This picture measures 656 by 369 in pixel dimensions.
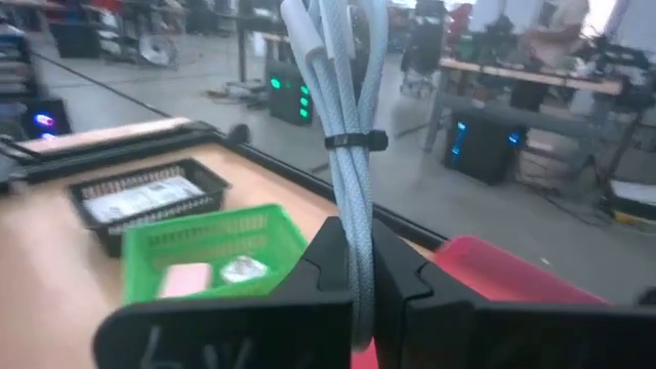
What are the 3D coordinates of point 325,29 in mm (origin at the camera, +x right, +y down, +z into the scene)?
(0, -44, 95)

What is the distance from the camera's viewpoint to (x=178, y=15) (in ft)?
15.493

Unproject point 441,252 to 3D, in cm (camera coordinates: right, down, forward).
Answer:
(10.7, 6.5, 31.1)

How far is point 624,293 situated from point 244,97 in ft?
12.772

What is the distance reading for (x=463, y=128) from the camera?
277.1 centimetres

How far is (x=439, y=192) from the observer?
2.439m

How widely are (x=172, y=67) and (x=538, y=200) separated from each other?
4.864 meters

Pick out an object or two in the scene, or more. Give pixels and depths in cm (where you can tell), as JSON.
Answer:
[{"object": "pink cube", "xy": [185, 277], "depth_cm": 30.2}, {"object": "pale die", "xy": [243, 269], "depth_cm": 30.3}, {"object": "black tie", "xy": [349, 140]}]

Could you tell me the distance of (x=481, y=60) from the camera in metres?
2.937

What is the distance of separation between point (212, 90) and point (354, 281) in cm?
466.6

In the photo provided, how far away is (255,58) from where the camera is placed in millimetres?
4524

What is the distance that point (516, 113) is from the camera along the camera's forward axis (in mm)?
2690

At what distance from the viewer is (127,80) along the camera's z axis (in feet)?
14.149

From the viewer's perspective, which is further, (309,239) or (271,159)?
(271,159)

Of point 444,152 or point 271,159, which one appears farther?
point 444,152

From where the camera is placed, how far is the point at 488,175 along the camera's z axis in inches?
105.80

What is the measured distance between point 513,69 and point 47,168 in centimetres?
323.7

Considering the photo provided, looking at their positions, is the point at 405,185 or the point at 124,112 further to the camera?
the point at 124,112
